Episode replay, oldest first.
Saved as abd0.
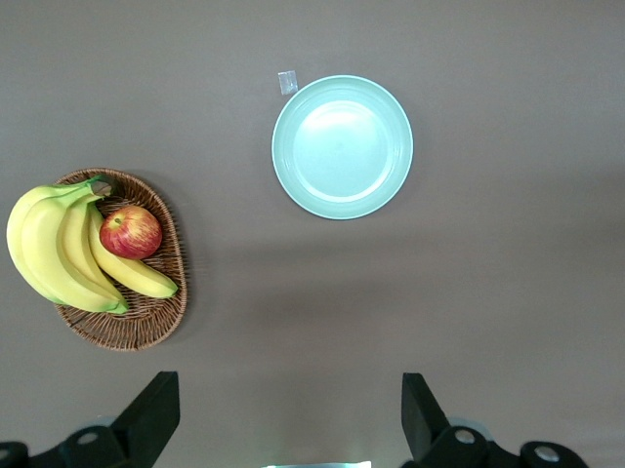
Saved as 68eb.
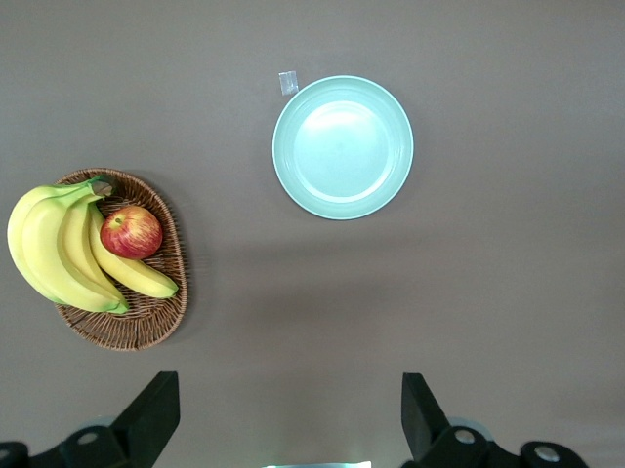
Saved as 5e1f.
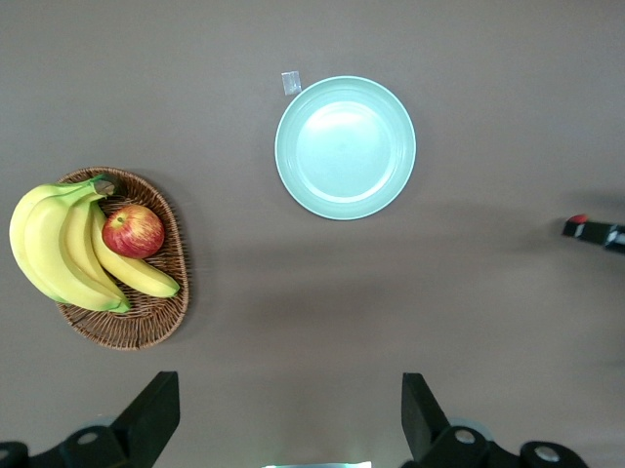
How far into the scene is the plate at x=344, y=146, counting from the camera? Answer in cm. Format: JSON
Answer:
{"answer_cm": 54.7}
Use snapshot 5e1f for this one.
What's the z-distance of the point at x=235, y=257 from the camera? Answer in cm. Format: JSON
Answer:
{"answer_cm": 58.2}
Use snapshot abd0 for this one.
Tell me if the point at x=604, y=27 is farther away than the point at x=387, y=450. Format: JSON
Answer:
{"answer": false}
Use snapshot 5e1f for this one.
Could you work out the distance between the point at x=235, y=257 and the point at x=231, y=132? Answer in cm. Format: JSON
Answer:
{"answer_cm": 18.6}
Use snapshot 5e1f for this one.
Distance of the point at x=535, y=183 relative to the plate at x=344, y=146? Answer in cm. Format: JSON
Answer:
{"answer_cm": 29.3}
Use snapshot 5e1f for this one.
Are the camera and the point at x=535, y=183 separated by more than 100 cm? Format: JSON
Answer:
{"answer": false}
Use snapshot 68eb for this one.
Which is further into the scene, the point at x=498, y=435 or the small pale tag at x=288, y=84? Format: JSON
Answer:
{"answer": "point at x=498, y=435"}
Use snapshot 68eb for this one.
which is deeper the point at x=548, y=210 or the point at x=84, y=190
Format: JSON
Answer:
{"answer": "point at x=548, y=210"}
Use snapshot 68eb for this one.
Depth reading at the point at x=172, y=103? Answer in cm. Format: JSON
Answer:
{"answer_cm": 53.5}
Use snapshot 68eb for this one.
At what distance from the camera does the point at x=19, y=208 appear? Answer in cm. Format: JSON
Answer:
{"answer_cm": 46.6}
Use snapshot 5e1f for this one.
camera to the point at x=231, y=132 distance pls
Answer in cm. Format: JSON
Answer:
{"answer_cm": 54.4}
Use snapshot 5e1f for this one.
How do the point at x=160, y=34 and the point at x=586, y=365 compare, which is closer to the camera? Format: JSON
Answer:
{"answer": "point at x=160, y=34"}
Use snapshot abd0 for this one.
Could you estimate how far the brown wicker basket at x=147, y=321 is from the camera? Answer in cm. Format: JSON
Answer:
{"answer_cm": 59.3}
